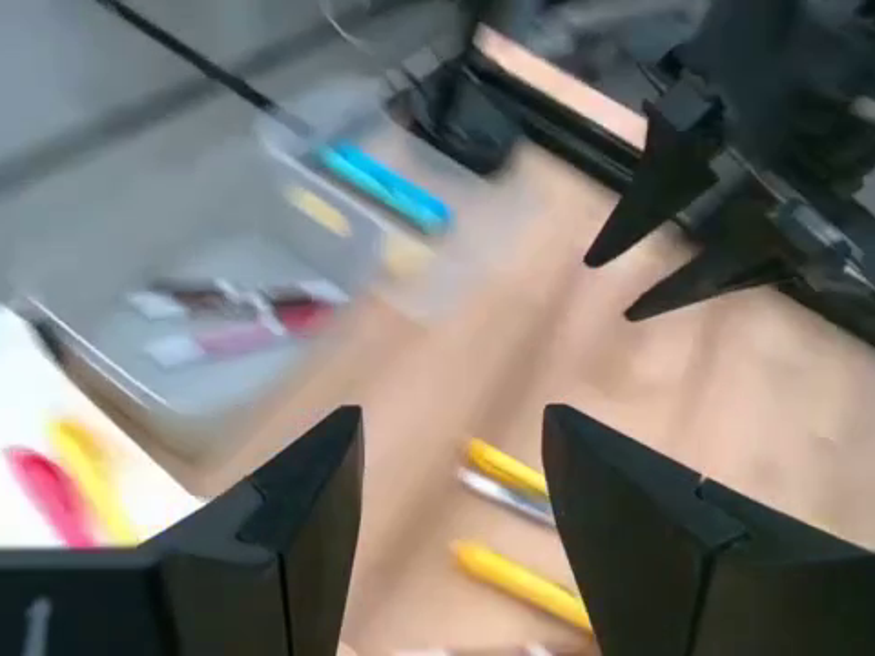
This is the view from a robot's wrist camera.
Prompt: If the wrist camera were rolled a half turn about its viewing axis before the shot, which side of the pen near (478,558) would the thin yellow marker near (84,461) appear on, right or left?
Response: right

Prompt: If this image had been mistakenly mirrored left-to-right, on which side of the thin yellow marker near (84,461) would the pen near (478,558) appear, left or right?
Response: left

